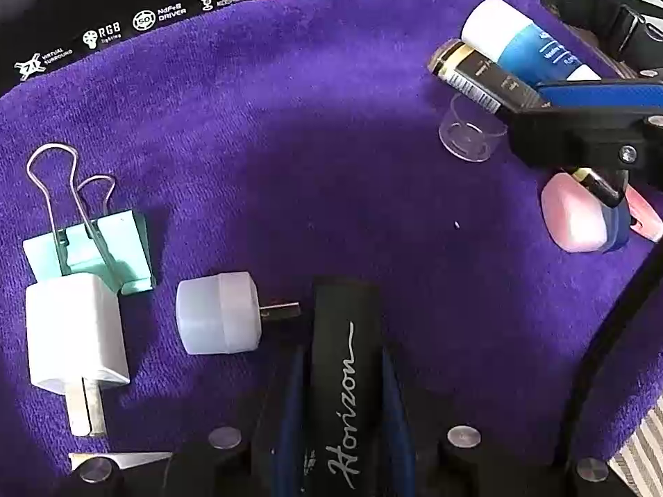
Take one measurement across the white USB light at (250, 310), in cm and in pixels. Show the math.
True span ≈ 3.4 cm
Edge pixels: (176, 317), (299, 306)
Span in pixels = √((299 − 176)² + (317 − 306)²) = 123 px
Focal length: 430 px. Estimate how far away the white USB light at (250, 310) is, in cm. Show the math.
Distance from the camera = focal length × true span / span in pixels = 430 × 3.4 / 123 = 11.9 cm
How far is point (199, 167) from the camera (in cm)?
15.3
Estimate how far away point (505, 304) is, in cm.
14.5
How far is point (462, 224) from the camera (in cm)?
15.8
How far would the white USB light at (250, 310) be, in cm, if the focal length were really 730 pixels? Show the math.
Distance from the camera = focal length × true span / span in pixels = 730 × 3.4 / 123 = 20.2 cm
